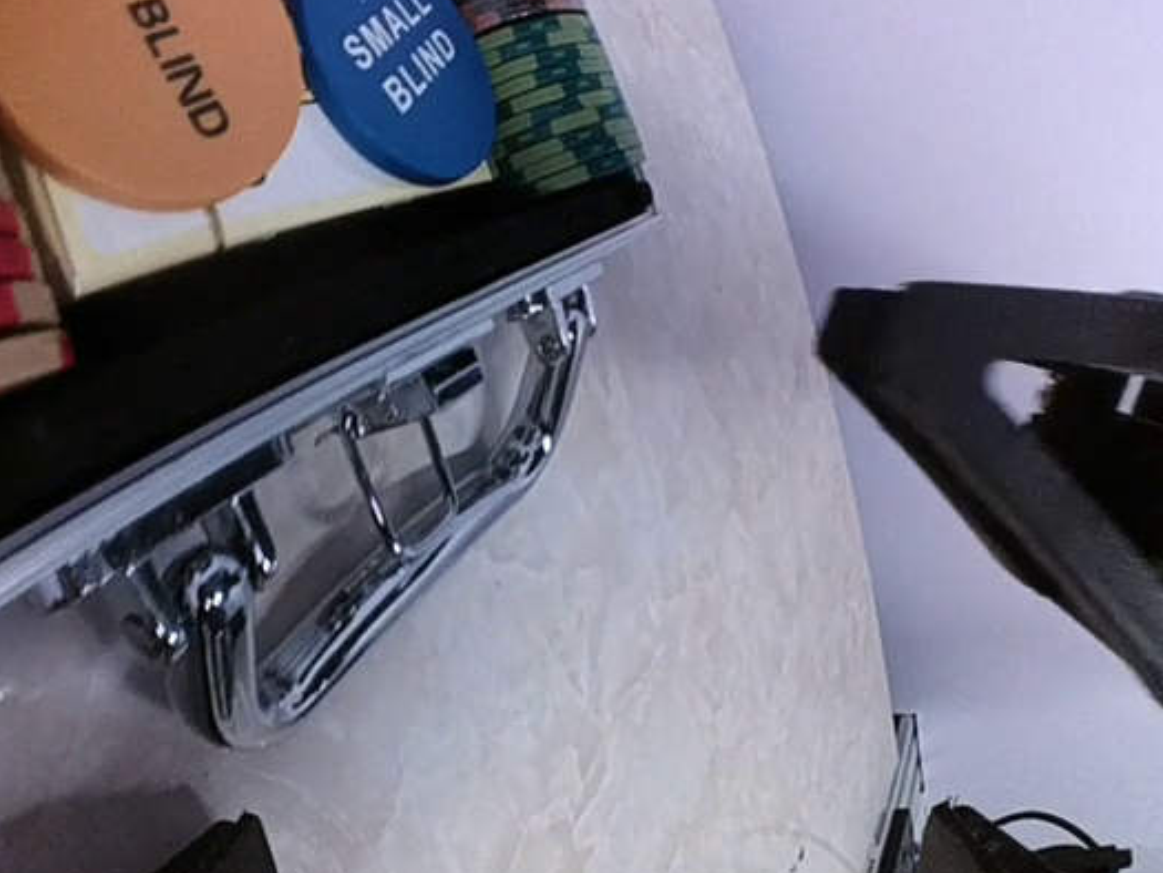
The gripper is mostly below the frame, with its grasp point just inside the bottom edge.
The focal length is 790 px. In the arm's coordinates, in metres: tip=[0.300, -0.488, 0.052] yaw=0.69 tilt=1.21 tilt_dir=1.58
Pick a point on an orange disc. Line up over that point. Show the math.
Orange disc: at (140, 69)
Where the gripper would land: (352, 843)
Offset right in the picture ≈ -0.074 m
Offset up in the picture ≈ 0.085 m
Picture right, in the arm's axes = (cos(yaw), sin(yaw)) = (cos(0.69), sin(0.69)) = (0.771, 0.637)
Picture up, in the arm's axes = (-sin(yaw), cos(yaw)) = (-0.637, 0.771)
Move = offset right * picture right + offset up * picture up = -0.074 * (0.771, 0.637) + 0.085 * (-0.637, 0.771) = (-0.111, 0.018) m
New position = tip + move = (0.300, -0.488) + (-0.111, 0.018) = (0.189, -0.470) m
Length of the move = sqrt((-0.111)^2 + 0.018^2) = 0.112 m
Lined up before the move (within 0.02 m)? 0.112 >= 0.02, so no
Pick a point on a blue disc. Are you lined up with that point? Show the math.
Blue disc: at (395, 69)
Where the gripper would land: (352, 843)
Offset right in the picture ≈ -0.035 m, after correcting for the viewing angle (in raw pixels, the point is right of the landing spot)
Offset up in the picture ≈ 0.117 m
Picture right, in the arm's axes = (cos(yaw), sin(yaw)) = (cos(0.69), sin(0.69)) = (0.771, 0.637)
Picture up, in the arm's axes = (-sin(yaw), cos(yaw)) = (-0.637, 0.771)
Move = offset right * picture right + offset up * picture up = -0.035 * (0.771, 0.637) + 0.117 * (-0.637, 0.771) = (-0.102, 0.068) m
New position = tip + move = (0.300, -0.488) + (-0.102, 0.068) = (0.198, -0.420) m
Length of the move = sqrt((-0.102)^2 + 0.068^2) = 0.123 m
Lined up (within 0.02 m)? 0.123 >= 0.02, so no
